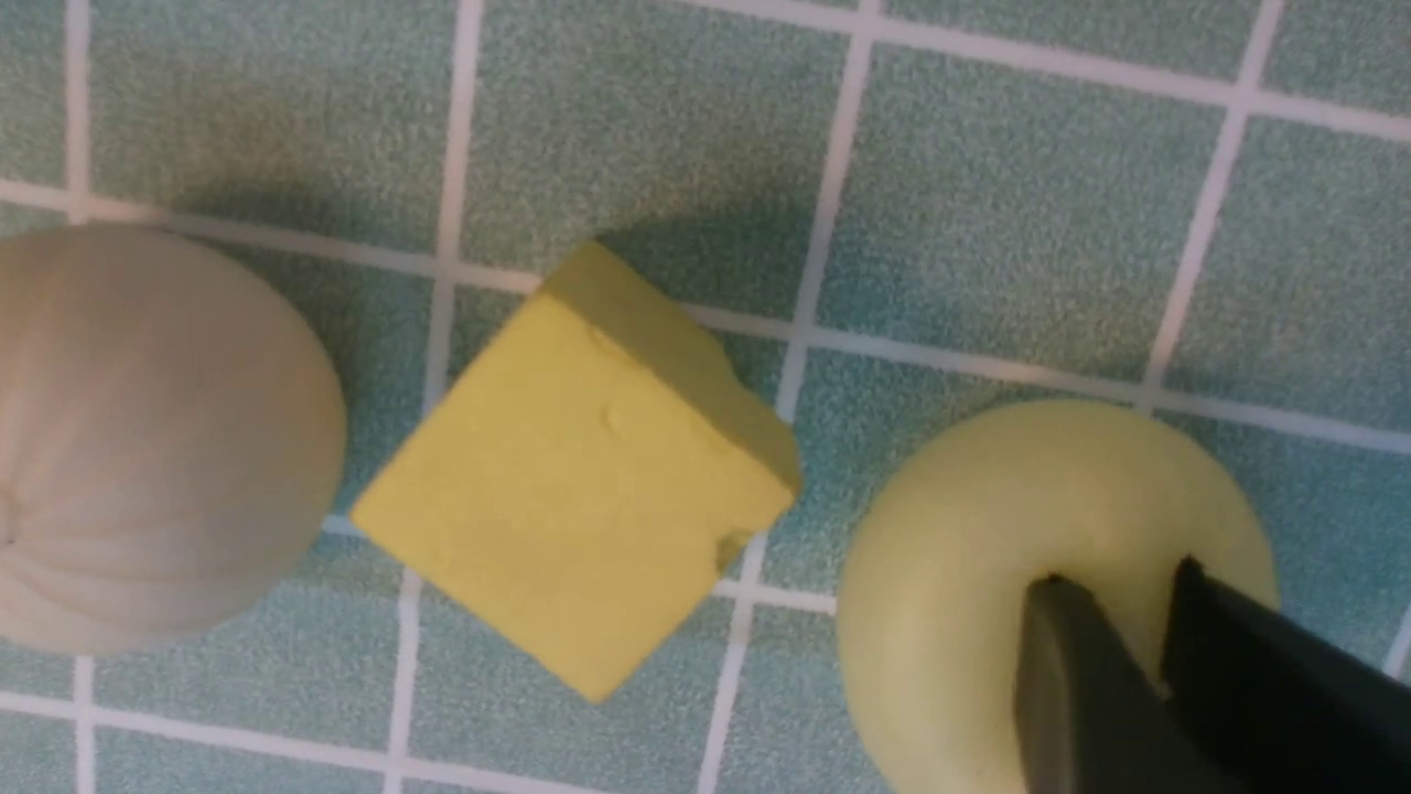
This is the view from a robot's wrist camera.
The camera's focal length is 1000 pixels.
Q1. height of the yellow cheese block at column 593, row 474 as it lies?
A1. Around 35 mm

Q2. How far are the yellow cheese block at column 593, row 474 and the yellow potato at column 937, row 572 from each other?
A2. Around 41 mm

